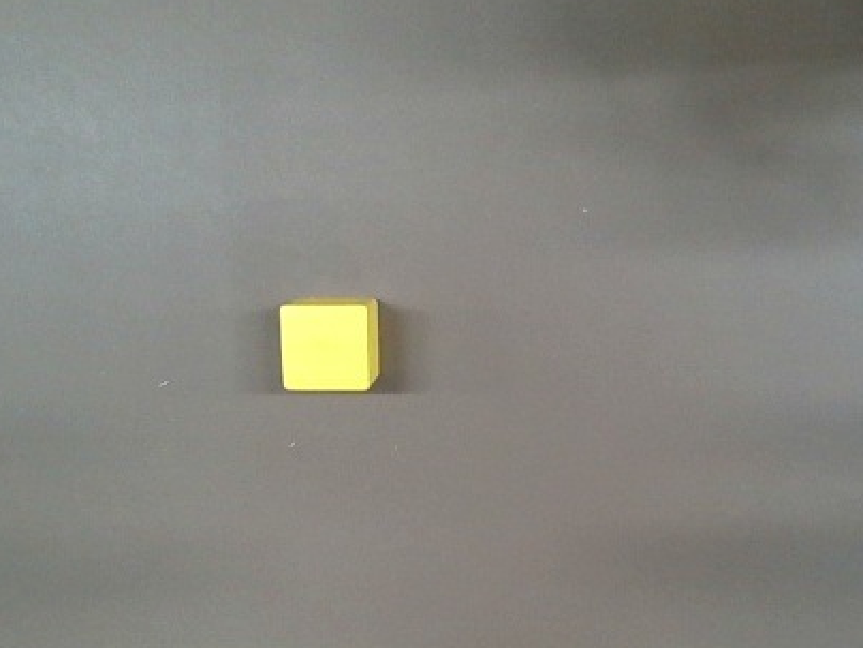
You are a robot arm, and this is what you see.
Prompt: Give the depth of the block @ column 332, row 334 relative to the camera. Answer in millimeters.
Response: 469 millimeters, roughly.

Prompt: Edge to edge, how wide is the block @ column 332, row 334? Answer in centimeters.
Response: Around 5.6 centimeters, I'd say.

